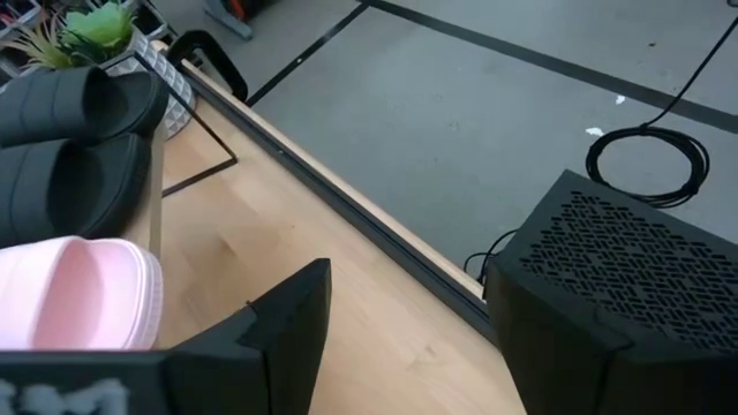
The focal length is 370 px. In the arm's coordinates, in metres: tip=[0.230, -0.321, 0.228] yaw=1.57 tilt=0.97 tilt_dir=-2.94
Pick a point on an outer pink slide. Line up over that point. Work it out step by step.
Outer pink slide: at (81, 286)
Going straight down, the gripper lands at: (466, 387)
Error right in the picture ≈ -0.196 m
Error up in the picture ≈ 0.034 m
Picture right, in the arm's axes = (cos(yaw), sin(yaw)) = (cos(1.57), sin(1.57)) = (0.001, 1.000)
Picture up, in the arm's axes = (-sin(yaw), cos(yaw)) = (-1.000, 0.001)
Move = error right · picture right + error up · picture up = -0.196 · (0.001, 1.000) + 0.034 · (-1.000, 0.001) = (-0.034, -0.196) m
Target = tip + move = (0.230, -0.321) + (-0.034, -0.196) = (0.196, -0.517) m
Distance to move = √((-0.034)² + (-0.196)²) = 0.199 m
Lined up to begin with (within 0.02 m)? 0.199 ≥ 0.02, so no
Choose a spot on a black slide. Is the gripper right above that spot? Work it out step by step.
Black slide: at (85, 105)
Going straight down, the gripper lands at: (466, 387)
Error right in the picture ≈ -0.281 m
Error up in the picture ≈ 0.207 m
Picture right, in the arm's axes = (cos(yaw), sin(yaw)) = (cos(1.57), sin(1.57)) = (0.001, 1.000)
Picture up, in the arm's axes = (-sin(yaw), cos(yaw)) = (-1.000, 0.001)
Move = error right · picture right + error up · picture up = -0.281 · (0.001, 1.000) + 0.207 · (-1.000, 0.001) = (-0.207, -0.281) m
Target = tip + move = (0.230, -0.321) + (-0.207, -0.281) = (0.023, -0.602) m
Distance to move = √((-0.207)² + (-0.281)²) = 0.349 m
Lined up (within 0.02 m)? 0.349 ≥ 0.02, so no
